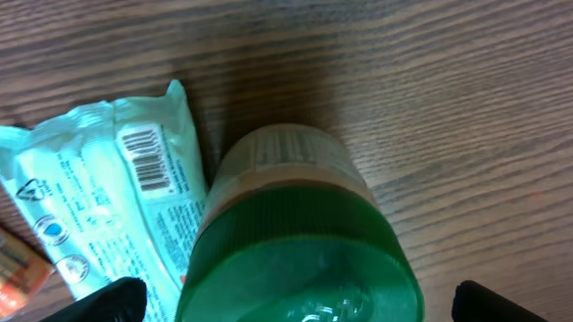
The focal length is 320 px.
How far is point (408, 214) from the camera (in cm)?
17.3
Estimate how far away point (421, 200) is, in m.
0.170
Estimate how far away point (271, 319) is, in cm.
7.8
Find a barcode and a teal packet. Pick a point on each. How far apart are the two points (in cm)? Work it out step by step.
Barcode: at (142, 145), depth ≈ 12.5 cm
Teal packet: at (98, 172), depth ≈ 12.5 cm
Gap across the image ≈ 2.0 cm
Depth gap = 12.5 - 12.5 = 0.0 cm
Distance = √(gap across the image² + depth gap²) = √(2.0² + 0.0²) = 2.0 cm
